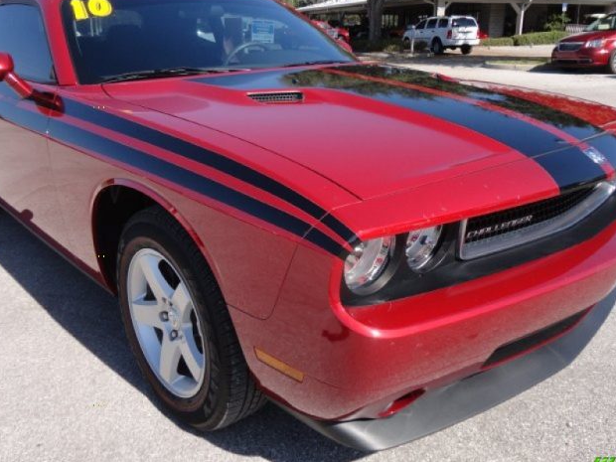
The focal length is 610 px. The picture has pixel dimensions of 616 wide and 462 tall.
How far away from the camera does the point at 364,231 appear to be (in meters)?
1.44

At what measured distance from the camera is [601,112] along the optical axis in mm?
2522

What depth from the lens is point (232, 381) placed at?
1.87m

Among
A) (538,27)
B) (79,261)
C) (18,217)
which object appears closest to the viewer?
(79,261)

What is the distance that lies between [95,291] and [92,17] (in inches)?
55.5

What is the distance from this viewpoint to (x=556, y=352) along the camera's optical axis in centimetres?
212

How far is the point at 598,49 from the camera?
1602 cm

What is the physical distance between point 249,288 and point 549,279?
0.86 meters

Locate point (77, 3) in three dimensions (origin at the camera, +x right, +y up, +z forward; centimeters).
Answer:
(-108, 106, 280)

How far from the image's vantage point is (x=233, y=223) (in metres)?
1.67

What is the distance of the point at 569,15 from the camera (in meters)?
42.8

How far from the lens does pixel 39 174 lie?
2717 mm

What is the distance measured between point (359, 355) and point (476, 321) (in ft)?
1.14

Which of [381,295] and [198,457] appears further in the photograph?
[198,457]

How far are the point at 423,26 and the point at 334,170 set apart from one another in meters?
29.9

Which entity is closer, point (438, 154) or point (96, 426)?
point (438, 154)

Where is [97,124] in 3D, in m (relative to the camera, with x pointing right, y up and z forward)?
(-0.78, 0.39, 2.24)

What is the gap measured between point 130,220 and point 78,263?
68 centimetres

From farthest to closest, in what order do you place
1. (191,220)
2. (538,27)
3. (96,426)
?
(538,27) > (96,426) > (191,220)

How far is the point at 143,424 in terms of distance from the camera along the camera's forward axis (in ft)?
7.24

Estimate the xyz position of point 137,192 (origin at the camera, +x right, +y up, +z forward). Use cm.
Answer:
(-60, 14, 214)

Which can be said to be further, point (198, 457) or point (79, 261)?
point (79, 261)

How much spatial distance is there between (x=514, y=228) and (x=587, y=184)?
0.92 feet
